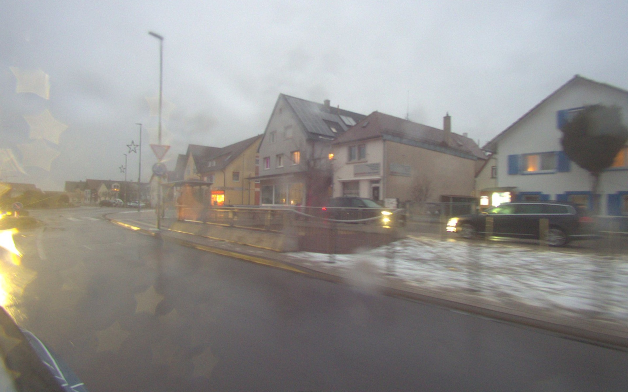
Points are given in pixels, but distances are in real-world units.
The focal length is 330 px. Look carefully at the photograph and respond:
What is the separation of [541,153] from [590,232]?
10.1 m

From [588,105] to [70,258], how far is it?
22.3m

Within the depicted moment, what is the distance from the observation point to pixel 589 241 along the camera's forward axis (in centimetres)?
994

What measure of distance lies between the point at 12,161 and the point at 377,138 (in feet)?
74.8

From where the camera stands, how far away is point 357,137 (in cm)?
2693

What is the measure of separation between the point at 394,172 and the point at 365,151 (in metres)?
2.93

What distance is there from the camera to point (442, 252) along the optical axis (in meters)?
9.30

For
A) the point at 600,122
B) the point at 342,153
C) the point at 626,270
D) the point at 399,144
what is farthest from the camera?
the point at 342,153

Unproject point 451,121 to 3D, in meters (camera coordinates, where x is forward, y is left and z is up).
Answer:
(32.16, -14.03, 7.06)

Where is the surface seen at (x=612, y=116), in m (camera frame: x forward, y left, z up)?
(14.77, -13.72, 3.46)

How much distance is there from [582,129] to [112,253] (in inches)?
771

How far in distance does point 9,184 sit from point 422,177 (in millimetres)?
27637

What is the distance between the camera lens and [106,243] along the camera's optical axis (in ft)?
36.5

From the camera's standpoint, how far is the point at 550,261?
759cm

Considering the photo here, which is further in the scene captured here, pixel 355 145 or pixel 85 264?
pixel 355 145

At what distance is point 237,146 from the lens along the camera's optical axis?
193ft

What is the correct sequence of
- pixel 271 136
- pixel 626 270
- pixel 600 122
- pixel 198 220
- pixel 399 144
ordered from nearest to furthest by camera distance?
pixel 626 270 < pixel 198 220 < pixel 600 122 < pixel 399 144 < pixel 271 136

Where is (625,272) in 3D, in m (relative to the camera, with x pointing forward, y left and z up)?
(6.32, -6.12, -1.46)

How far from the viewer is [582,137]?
15006mm

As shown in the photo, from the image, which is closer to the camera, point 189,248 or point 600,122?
point 189,248

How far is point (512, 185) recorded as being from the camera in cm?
1938

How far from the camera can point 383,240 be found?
12251 millimetres

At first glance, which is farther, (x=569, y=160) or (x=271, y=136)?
(x=271, y=136)
